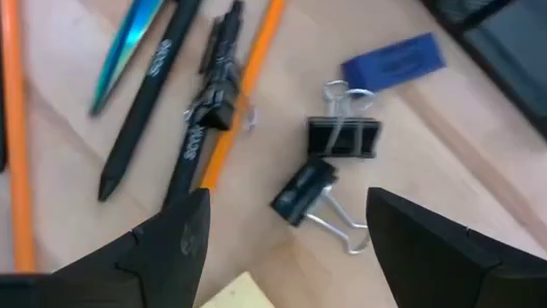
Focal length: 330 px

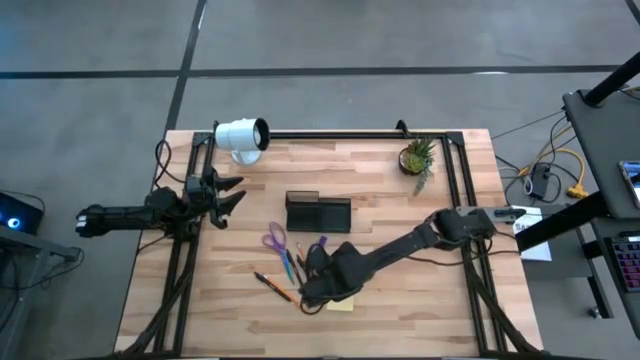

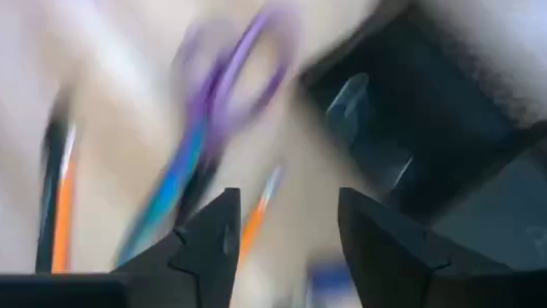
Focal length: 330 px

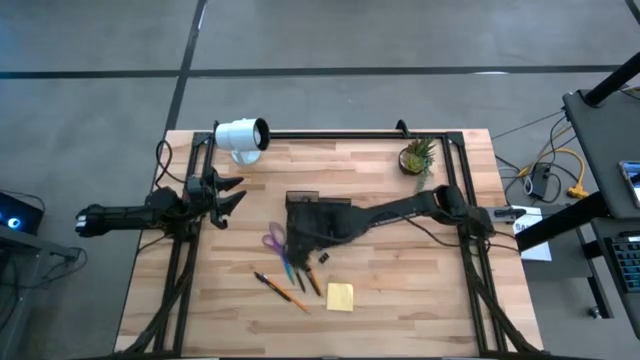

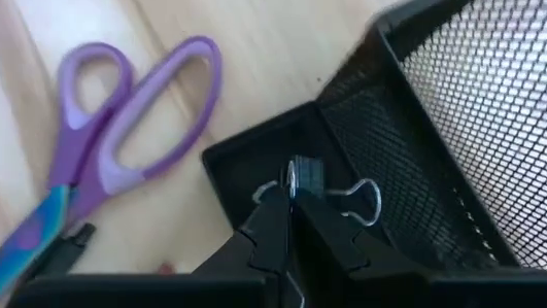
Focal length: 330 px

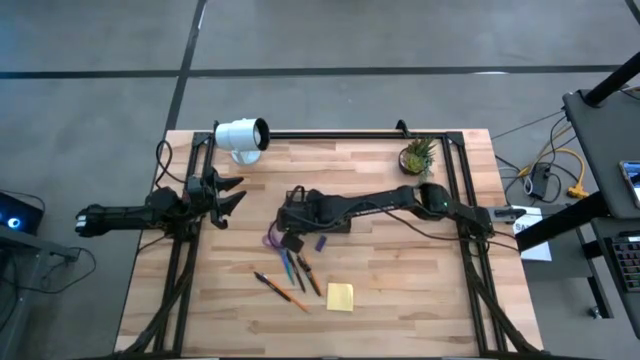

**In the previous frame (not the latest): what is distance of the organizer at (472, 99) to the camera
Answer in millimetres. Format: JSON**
{"result_mm": 188}

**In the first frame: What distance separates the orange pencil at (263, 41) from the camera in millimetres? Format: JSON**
{"result_mm": 167}

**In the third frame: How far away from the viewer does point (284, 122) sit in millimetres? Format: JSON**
{"result_mm": 218}

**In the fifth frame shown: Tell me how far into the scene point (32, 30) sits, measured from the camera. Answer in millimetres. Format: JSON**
{"result_mm": 167}

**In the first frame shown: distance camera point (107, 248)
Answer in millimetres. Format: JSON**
{"result_mm": 66}

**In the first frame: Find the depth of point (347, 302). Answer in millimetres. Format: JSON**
{"result_mm": 165}

